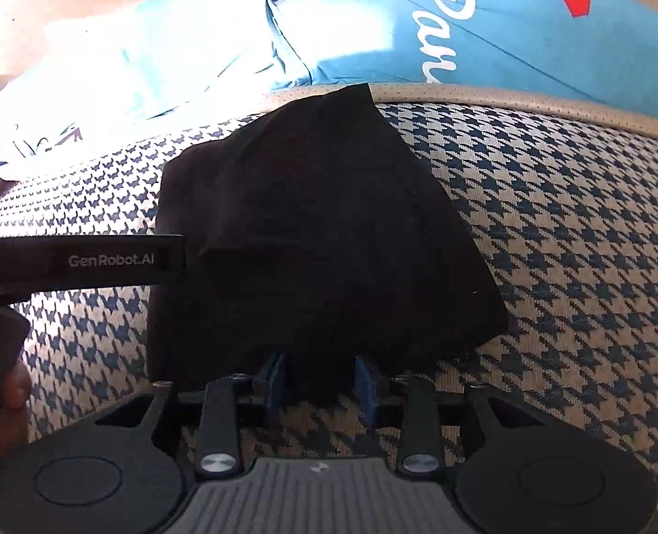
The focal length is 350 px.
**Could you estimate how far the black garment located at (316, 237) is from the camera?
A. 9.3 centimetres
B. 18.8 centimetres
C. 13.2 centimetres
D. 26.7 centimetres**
B. 18.8 centimetres

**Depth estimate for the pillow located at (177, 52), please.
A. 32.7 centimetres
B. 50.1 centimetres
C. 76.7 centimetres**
A. 32.7 centimetres

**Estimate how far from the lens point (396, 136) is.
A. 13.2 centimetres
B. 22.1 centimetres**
B. 22.1 centimetres

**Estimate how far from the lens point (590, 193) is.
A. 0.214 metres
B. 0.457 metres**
A. 0.214 metres

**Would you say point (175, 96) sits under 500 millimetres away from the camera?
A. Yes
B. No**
A. Yes

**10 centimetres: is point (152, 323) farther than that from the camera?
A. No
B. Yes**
B. Yes

